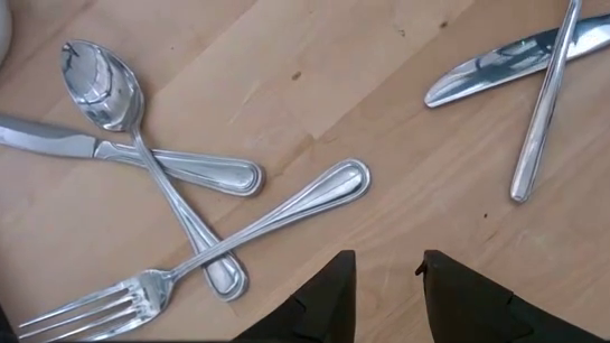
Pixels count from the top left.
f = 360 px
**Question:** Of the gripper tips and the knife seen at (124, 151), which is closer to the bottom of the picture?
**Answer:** the gripper tips

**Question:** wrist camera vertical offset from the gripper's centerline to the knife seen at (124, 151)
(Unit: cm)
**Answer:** up: 1.2

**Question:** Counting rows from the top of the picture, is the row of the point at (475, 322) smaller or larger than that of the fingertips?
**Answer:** larger

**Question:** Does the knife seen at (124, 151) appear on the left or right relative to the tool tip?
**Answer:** left

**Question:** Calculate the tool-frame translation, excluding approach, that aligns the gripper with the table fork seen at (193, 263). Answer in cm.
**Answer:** left: 9.7 and down: 4.2

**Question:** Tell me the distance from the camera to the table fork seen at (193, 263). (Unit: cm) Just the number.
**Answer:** 19.6

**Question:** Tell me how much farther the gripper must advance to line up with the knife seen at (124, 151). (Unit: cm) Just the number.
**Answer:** 11.5

